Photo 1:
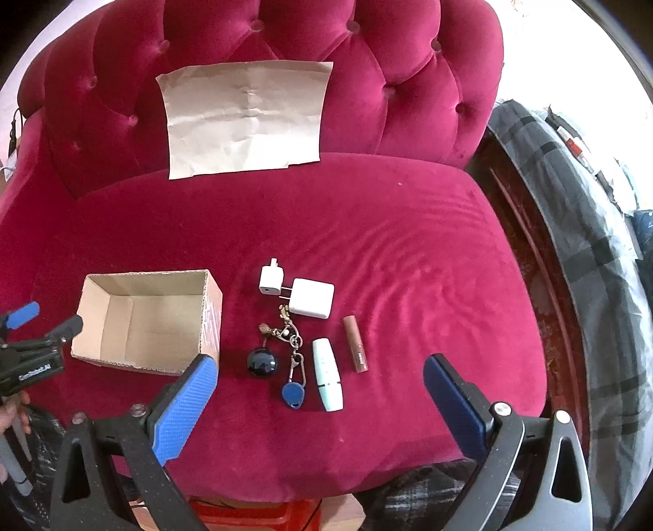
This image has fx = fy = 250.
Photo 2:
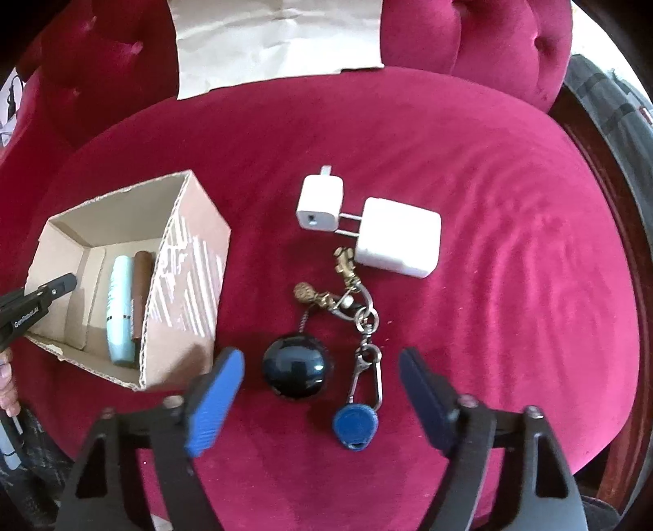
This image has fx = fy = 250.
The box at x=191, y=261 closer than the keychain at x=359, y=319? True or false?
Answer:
True.
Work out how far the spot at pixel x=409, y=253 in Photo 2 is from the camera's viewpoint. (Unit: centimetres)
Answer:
The estimated depth of the spot at pixel x=409, y=253 in Photo 2 from the camera is 14.3 cm.
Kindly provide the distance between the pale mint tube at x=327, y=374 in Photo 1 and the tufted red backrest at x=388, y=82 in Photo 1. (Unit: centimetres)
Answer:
The segment joining the pale mint tube at x=327, y=374 in Photo 1 and the tufted red backrest at x=388, y=82 in Photo 1 has a length of 52.5 cm.
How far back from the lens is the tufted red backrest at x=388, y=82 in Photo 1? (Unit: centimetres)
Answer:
The camera's distance to the tufted red backrest at x=388, y=82 in Photo 1 comes out to 36.9 cm.
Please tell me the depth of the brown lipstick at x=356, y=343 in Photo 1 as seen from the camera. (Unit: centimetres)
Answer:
From the lens, the brown lipstick at x=356, y=343 in Photo 1 is about 30.0 cm away.
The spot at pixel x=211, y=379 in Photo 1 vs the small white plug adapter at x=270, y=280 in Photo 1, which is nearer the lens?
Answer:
Measured from the camera, the closer of the spot at pixel x=211, y=379 in Photo 1 and the small white plug adapter at x=270, y=280 in Photo 1 is the spot at pixel x=211, y=379 in Photo 1.
